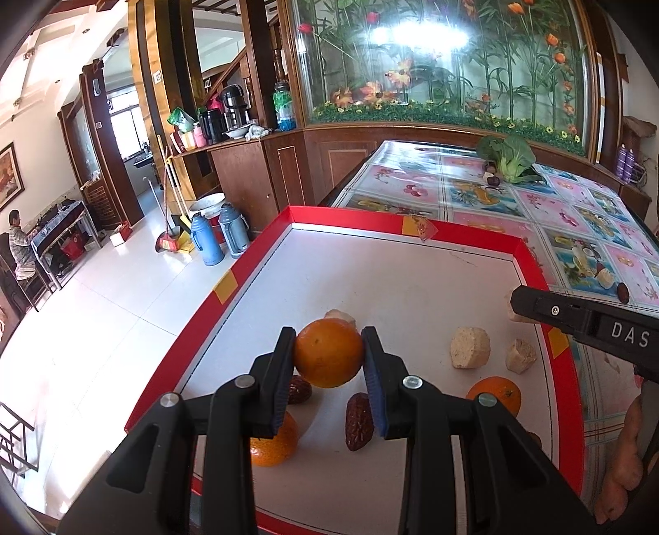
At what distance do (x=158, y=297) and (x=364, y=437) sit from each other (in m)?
1.683

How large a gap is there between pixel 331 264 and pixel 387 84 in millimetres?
1251

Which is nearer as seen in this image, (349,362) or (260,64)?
(349,362)

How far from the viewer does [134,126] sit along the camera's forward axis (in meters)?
3.020

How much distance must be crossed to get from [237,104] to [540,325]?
1799mm

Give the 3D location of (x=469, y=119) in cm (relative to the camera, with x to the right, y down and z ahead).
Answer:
(72.7, -77.2, 96.9)

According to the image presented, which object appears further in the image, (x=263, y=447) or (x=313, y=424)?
(x=313, y=424)

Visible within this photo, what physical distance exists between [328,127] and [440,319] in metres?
1.281

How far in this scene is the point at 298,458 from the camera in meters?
0.104

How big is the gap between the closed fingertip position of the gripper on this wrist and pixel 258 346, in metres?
0.057

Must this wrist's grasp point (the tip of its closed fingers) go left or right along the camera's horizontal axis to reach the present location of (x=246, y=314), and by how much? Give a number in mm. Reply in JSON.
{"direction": "left", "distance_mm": 60}

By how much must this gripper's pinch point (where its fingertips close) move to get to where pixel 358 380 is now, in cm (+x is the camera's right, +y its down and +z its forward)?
(1.9, 2.9, 0.7)

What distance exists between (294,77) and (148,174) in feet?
10.275

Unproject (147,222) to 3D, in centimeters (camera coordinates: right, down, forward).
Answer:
(-217.9, -60.1, 248.1)

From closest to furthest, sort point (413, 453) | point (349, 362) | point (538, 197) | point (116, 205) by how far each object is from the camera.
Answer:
point (413, 453) → point (349, 362) → point (538, 197) → point (116, 205)

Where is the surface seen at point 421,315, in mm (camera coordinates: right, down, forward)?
(68, 32, 171)

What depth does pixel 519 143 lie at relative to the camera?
0.334 meters

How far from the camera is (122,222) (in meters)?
2.462

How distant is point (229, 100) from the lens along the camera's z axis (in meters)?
1.282

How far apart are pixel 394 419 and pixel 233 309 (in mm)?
156

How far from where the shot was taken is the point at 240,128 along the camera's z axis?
1203mm

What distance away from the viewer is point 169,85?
3.798 feet

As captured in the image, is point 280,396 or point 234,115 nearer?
point 280,396

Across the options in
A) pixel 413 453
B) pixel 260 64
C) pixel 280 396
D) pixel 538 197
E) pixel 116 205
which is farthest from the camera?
pixel 116 205

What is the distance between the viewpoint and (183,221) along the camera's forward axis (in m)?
1.753

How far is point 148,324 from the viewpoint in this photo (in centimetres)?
119.6

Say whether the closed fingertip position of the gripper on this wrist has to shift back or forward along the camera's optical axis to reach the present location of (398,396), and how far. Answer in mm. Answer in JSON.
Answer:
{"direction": "back", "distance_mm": 59}
